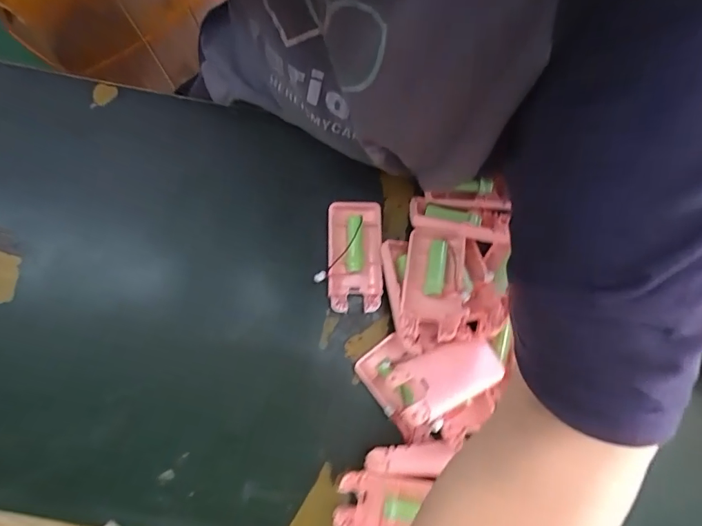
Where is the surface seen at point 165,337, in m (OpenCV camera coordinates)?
(-0.163, 0.066, 0.370)

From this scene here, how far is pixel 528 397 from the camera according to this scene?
0.699 ft

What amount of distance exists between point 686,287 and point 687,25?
0.090 metres

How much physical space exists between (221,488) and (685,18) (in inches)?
15.38

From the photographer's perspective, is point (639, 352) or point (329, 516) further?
point (329, 516)

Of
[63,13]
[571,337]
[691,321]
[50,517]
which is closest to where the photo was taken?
[691,321]

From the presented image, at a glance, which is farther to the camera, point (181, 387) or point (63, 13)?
point (63, 13)

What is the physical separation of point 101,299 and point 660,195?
1.326ft

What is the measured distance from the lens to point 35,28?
1.829 feet

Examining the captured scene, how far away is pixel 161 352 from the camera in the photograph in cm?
36.5

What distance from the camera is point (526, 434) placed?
7.98 inches

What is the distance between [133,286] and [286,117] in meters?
0.207

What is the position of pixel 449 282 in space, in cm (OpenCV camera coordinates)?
(7.9, 1.6, 33.7)

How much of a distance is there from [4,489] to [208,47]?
1.444ft

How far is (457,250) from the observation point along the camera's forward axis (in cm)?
34.5

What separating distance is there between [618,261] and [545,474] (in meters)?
0.100

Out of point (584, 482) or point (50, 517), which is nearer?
point (584, 482)

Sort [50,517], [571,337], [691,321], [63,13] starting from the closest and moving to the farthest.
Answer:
[691,321], [571,337], [50,517], [63,13]

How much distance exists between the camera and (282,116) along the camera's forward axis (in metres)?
0.391

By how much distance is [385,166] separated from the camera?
0.344m

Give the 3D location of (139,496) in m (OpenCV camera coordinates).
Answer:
(-0.166, 0.183, 0.331)

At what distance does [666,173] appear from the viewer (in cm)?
15.2

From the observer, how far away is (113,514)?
1.081ft
